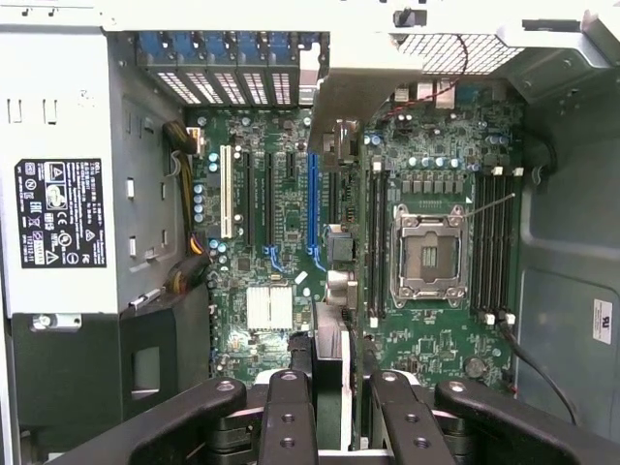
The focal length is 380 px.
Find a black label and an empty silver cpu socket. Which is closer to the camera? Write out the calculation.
Black label: at (59, 213), depth: about 22.3 cm
Empty silver cpu socket: at (428, 255), depth: about 37.6 cm
Compare the depths: 22.3 < 37.6
Closer: black label
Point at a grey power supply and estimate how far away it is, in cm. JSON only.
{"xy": [58, 174], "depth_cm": 22.2}
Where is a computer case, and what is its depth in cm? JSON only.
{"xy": [572, 242], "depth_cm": 30.7}
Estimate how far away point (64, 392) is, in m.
0.230
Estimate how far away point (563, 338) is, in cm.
31.8
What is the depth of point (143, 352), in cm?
24.4
